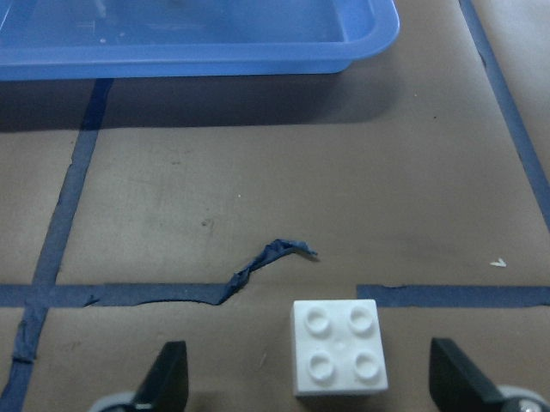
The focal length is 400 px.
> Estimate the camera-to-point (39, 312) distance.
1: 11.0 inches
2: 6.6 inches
2
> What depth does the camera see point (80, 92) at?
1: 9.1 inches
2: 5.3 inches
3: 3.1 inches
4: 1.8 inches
1
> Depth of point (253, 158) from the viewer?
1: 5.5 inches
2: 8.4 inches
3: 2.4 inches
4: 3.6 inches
2
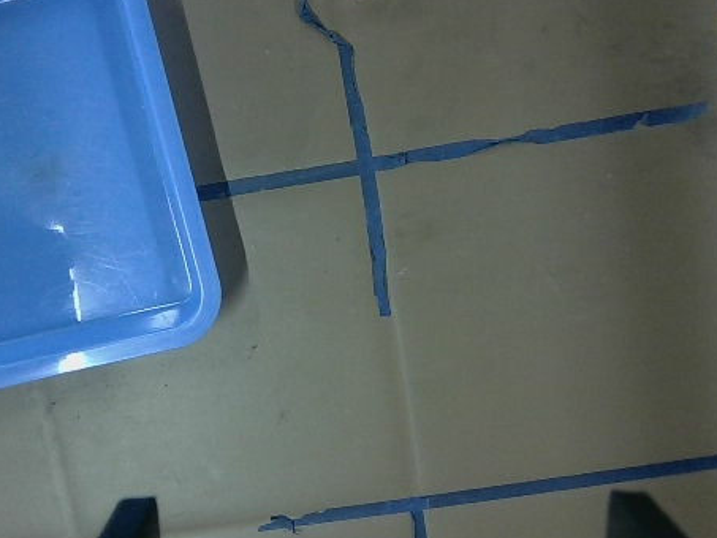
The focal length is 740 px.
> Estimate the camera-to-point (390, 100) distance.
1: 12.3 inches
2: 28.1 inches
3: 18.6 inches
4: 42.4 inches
3
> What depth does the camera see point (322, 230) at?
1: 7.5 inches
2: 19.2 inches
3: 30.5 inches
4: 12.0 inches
2
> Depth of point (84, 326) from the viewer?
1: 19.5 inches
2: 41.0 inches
1
